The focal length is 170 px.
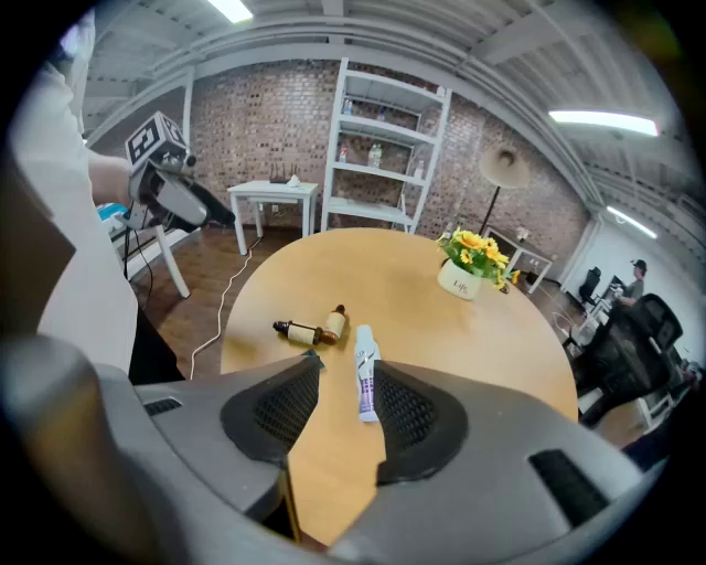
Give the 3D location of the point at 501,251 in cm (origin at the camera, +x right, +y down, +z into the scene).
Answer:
(288.6, -47.9, 251.2)

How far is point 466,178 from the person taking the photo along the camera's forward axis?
1883 millimetres

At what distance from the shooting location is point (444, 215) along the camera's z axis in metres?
2.223

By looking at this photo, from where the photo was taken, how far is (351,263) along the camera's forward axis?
19.38 inches

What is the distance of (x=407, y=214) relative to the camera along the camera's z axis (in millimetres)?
2209

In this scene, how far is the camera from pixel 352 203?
74.38 inches

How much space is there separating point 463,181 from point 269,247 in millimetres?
2831

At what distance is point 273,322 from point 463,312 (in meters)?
0.446

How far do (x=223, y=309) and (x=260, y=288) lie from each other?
3.987 feet

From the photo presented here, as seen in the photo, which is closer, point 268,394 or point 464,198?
point 268,394

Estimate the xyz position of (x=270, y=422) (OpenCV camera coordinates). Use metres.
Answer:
(-0.039, 0.072, 0.061)

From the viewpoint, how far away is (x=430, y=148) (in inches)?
63.83

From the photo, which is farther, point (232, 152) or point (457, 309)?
point (232, 152)

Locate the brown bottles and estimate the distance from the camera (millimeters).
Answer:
[313, 332], 244 millimeters

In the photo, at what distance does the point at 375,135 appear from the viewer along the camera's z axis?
158.5 cm

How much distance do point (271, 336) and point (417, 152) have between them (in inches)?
93.14

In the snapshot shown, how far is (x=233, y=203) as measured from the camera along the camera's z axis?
4.543 ft

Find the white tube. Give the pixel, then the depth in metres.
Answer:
(363, 371), 0.202 metres

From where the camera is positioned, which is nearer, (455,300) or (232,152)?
(455,300)
